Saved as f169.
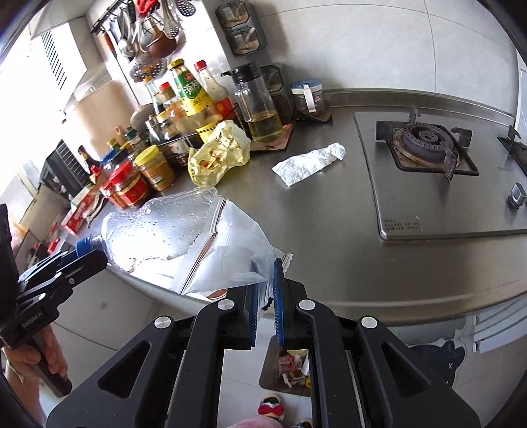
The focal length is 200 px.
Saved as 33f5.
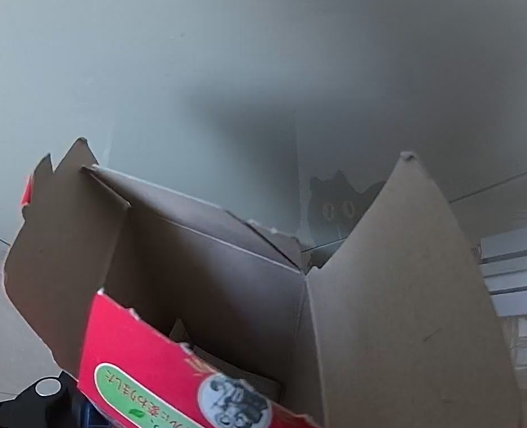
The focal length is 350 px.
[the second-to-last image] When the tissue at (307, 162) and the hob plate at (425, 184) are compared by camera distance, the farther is the tissue.
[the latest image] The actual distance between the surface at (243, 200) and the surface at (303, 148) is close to 8.7 cm.
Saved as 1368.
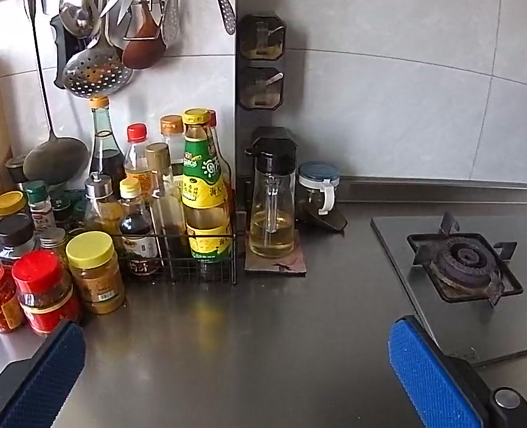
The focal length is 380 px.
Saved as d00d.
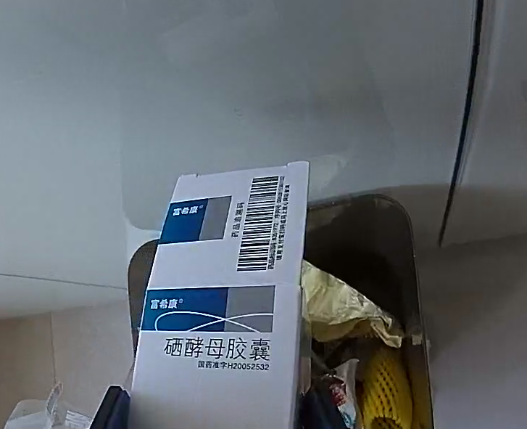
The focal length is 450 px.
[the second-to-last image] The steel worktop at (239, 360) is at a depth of 47.0 cm.
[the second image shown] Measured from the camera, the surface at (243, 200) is 24.2 cm away.
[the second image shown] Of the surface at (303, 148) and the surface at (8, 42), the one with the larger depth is the surface at (303, 148).
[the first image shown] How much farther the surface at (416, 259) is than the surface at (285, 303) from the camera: 10.8 cm.
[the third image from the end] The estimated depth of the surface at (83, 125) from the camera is 13.3 cm.
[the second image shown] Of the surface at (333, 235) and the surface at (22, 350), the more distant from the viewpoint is the surface at (22, 350).
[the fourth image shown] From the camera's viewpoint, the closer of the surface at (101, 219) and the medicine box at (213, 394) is the medicine box at (213, 394).
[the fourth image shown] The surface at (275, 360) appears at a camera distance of 10.1 cm.
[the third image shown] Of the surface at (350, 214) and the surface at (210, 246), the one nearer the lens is the surface at (210, 246).
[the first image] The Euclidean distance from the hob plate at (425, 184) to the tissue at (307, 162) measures 21.2 cm.
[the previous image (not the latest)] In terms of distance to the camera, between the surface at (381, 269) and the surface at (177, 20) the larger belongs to the surface at (381, 269).
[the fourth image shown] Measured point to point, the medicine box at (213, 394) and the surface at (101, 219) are 18.6 cm apart.
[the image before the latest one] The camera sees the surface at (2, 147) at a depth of 57.9 cm.
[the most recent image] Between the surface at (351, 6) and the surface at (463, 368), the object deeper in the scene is the surface at (463, 368).
